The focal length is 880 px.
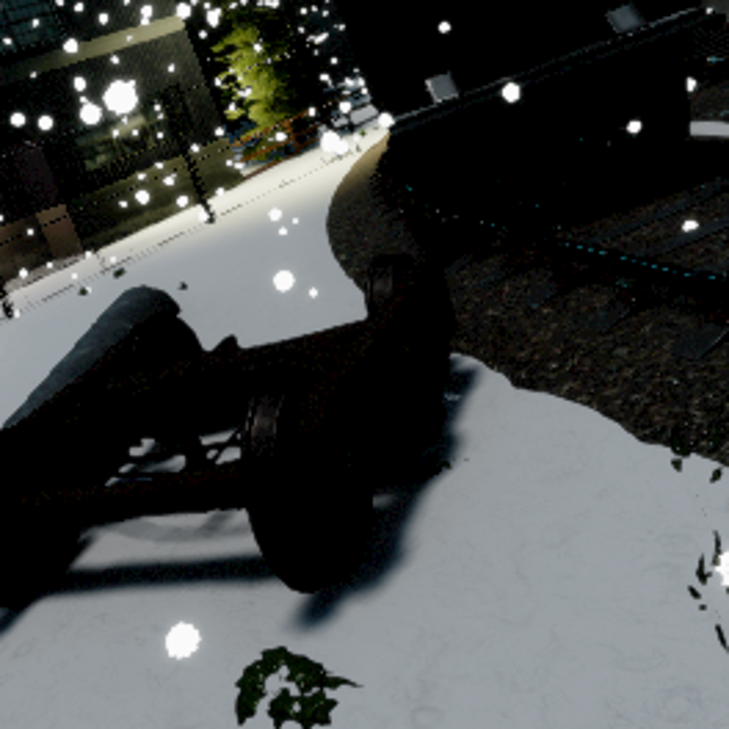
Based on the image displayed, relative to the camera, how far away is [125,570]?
5216 millimetres

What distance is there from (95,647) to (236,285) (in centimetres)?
796

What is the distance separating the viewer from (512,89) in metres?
7.22

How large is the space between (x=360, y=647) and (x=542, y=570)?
0.83 meters

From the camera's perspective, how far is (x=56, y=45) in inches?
876

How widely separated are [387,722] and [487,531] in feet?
3.99

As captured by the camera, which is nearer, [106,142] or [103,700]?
[103,700]

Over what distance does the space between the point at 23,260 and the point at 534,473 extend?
22.0 m

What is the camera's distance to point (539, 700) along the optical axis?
340 cm

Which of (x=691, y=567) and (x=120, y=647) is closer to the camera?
(x=691, y=567)

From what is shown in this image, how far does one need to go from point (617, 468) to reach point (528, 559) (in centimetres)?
77

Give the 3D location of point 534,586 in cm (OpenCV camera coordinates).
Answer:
(65, 87, 400)

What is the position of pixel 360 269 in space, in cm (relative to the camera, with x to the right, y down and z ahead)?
(-11, -115, 1034)

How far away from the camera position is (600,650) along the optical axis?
354cm

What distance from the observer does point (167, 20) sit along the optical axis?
24.7 meters

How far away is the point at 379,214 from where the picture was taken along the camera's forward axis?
41.3 feet

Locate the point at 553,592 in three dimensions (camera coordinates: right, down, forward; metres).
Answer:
(0.71, 0.88, 3.93)

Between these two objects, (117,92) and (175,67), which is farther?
(175,67)

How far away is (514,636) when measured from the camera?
3.73m

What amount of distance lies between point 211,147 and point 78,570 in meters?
22.1

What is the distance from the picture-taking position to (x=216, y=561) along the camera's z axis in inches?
196

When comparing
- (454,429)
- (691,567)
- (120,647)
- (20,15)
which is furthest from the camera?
(20,15)

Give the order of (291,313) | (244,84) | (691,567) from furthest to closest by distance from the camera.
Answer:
(244,84) → (291,313) → (691,567)
